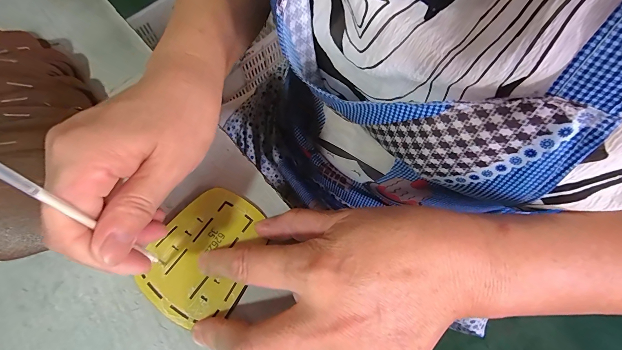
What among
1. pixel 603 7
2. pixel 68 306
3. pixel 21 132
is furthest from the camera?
pixel 21 132

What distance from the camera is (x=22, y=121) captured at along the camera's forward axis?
220 mm

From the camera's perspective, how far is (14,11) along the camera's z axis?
312mm

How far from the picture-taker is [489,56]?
13.1 cm

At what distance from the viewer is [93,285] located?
19.3 centimetres

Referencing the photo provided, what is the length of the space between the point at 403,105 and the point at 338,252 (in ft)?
0.34

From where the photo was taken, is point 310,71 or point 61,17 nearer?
point 310,71

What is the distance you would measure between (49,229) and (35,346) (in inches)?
4.15

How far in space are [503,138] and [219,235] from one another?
180 millimetres

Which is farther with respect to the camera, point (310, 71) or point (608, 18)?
point (310, 71)

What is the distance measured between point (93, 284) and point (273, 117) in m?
0.31

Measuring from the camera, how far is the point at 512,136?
15.0 cm

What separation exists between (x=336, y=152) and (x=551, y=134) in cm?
16.8

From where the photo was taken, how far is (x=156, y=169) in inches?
6.18

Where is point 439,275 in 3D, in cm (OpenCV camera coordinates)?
(6.4, 5.0, 14.6)

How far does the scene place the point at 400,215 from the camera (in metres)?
0.16

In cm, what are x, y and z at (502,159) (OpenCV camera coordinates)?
(10.5, -0.8, 16.1)

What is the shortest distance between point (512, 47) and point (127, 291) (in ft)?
0.82

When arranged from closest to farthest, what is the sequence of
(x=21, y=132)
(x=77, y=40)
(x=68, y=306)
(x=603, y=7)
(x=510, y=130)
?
(x=603, y=7)
(x=510, y=130)
(x=68, y=306)
(x=21, y=132)
(x=77, y=40)

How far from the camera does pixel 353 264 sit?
0.462 feet

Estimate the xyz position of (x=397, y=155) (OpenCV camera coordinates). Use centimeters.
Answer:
(6.2, -1.4, 21.1)

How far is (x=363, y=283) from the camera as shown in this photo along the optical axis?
0.14 meters

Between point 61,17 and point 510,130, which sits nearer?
point 510,130
